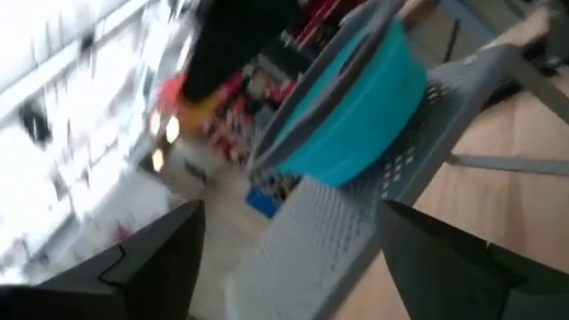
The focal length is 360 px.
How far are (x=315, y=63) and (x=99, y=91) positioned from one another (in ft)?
14.439

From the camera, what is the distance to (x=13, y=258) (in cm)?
395.2

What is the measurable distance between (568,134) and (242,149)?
318.6cm

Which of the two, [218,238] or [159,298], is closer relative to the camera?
[159,298]

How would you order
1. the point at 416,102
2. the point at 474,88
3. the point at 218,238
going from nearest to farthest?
1. the point at 474,88
2. the point at 416,102
3. the point at 218,238

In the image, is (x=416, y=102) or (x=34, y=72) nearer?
(x=416, y=102)

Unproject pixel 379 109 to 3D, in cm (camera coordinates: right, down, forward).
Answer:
(6.8, -3.7, 26.0)

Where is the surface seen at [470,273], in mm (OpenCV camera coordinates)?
(35, 21, 69)

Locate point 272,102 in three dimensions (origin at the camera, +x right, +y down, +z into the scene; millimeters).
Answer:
(-97, -440, 2709)

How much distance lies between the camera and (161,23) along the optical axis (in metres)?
4.319

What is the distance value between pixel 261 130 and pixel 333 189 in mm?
2597

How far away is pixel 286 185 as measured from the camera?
345.9 cm

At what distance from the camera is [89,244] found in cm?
444.5

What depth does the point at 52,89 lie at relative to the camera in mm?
3565

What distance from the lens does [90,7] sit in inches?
141.15

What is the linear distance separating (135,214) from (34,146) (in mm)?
1477

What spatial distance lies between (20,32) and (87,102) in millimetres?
1106

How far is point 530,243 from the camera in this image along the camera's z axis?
32.2cm

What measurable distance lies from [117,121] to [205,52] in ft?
15.369

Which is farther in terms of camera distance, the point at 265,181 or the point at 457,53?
the point at 265,181

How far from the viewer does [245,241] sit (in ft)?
15.102

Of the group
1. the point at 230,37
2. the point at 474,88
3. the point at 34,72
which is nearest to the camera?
the point at 230,37

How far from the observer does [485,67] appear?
0.253 meters
